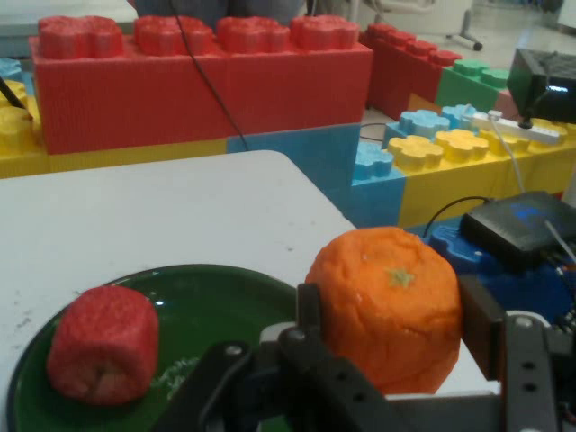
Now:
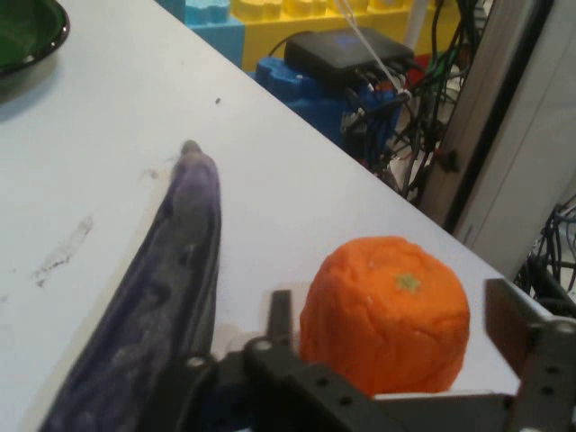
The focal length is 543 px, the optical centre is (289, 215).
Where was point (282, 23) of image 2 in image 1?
[442, 172]
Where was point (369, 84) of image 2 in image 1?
[557, 267]
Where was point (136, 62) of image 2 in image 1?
hidden
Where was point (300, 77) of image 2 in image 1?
[479, 254]
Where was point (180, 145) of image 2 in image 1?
out of view
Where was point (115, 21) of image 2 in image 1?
hidden
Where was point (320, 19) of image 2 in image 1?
[481, 164]
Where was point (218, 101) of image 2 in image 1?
out of view
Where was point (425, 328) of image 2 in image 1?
moved
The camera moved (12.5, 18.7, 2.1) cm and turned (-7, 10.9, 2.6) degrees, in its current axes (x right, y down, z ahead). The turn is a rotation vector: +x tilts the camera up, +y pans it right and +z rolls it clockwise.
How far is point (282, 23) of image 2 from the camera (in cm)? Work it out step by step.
Match in image 1: (442, 172)
Lens distortion: small
With the camera's turn undone = (442, 172) rotated by (7, -10.9, -2.6) degrees = (333, 102)
Parallax in y = 102 − 23 = 79 px
Pixels from centre = 102 − 215 = -113 px
Depth = (focal length × move down − pixels from centre × move ahead) ÷ parallax = (543 × 18.7 − (-113) × 2.1) ÷ 79 = (10154.1 − (-237.3)) ÷ 79 = 10391.4 ÷ 79 = 131.5 cm
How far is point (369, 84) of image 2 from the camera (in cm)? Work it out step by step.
Match in image 1: (557, 267)
Lens distortion: small
With the camera's turn undone = (557, 267) rotated by (7, -10.9, -2.6) degrees = (438, 190)
Parallax in y = 190 − 84 = 106 px
Pixels from centre = 190 − 215 = -25 px
Depth = (focal length × move down − pixels from centre × move ahead) ÷ parallax = (543 × 18.7 − (-25) × 2.1) ÷ 106 = (10154.1 − (-52.5)) ÷ 106 = 10206.6 ÷ 106 = 96.3 cm
